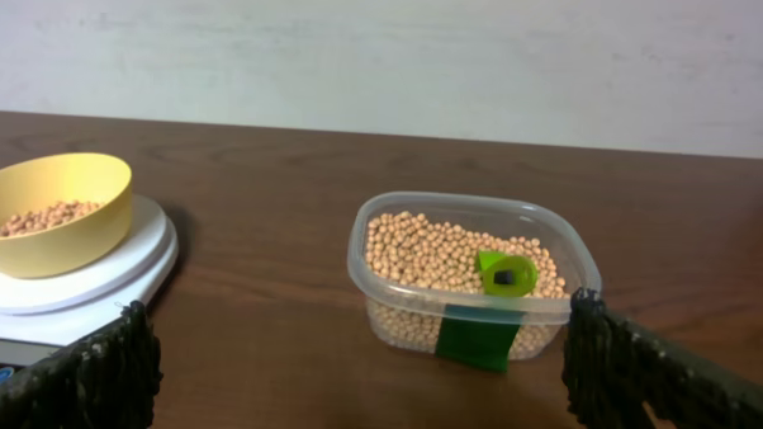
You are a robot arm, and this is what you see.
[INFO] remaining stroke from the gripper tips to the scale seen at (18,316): 14.3 cm
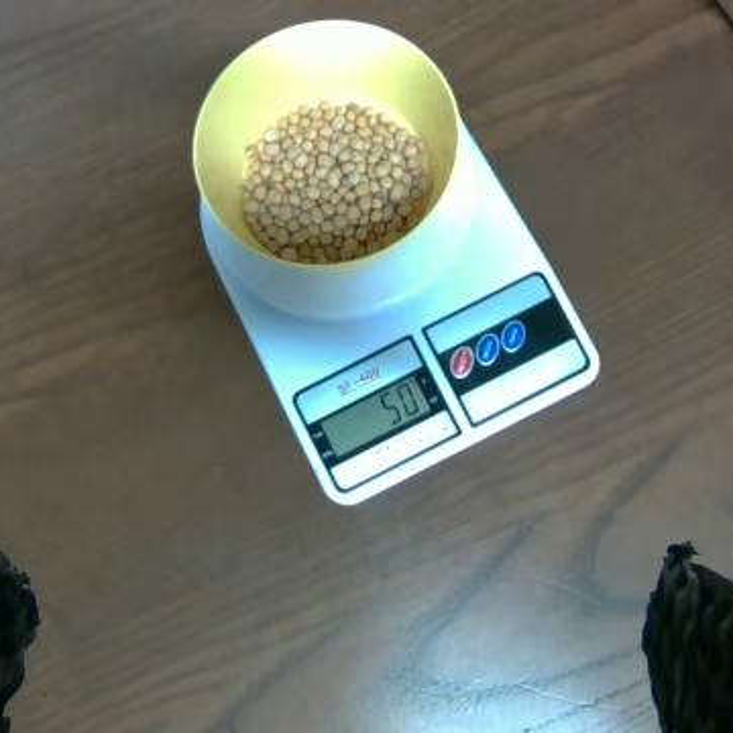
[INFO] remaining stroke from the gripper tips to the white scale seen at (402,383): 22.1 cm
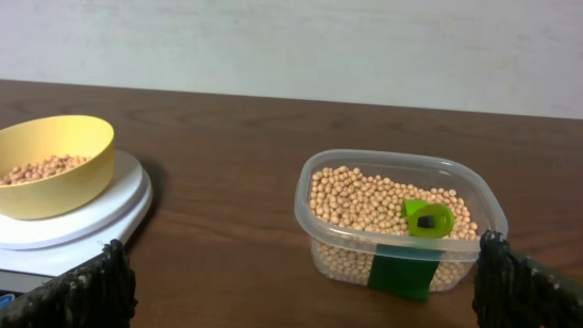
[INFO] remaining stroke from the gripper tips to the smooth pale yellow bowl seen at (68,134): 25.4 cm
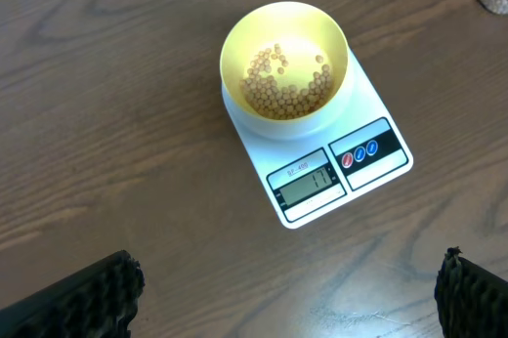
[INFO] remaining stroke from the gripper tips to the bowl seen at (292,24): 26.9 cm
